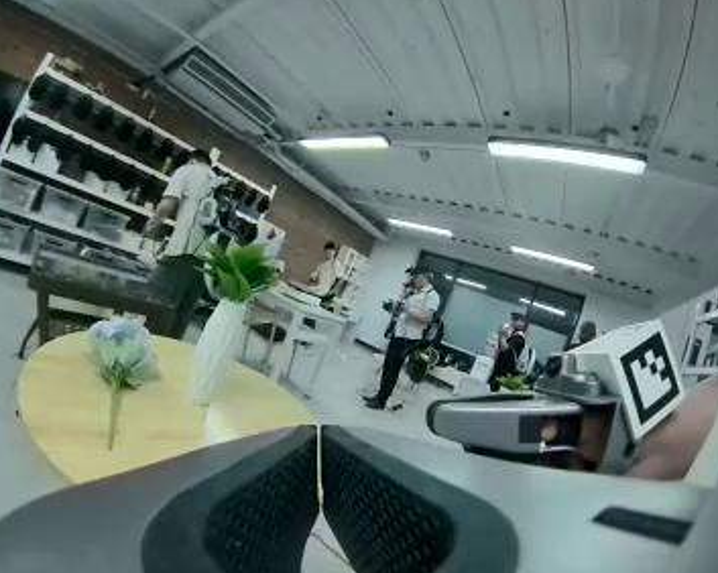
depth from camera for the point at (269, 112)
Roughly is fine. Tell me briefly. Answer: Maybe 324 cm.
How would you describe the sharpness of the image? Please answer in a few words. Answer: Somewhat soft and blurry
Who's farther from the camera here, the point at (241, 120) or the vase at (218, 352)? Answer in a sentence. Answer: I think the point at (241, 120).
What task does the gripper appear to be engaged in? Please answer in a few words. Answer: Possibly arranging artificial flowers
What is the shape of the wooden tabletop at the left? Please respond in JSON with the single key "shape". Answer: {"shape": "round"}
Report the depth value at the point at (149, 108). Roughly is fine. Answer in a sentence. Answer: It's about 252 cm away.
